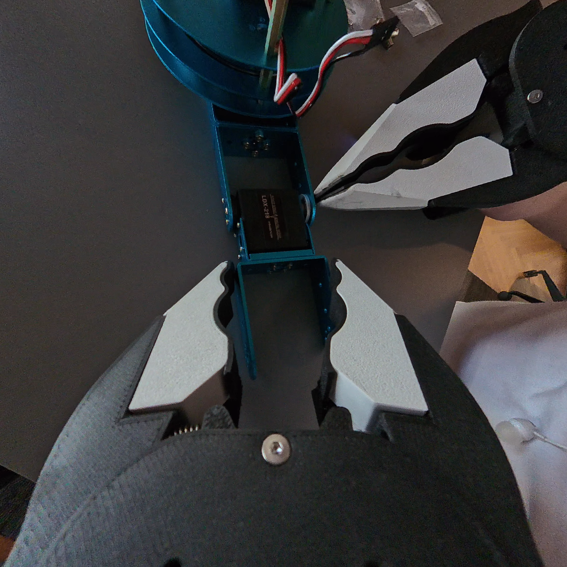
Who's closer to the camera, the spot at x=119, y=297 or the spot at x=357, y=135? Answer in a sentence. The spot at x=119, y=297 is closer to the camera.
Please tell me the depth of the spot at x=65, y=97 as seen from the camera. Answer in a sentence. The depth is 14.7 cm.
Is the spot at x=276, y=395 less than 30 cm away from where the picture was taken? yes
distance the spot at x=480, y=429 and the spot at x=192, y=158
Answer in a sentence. The distance is about 19.5 cm.
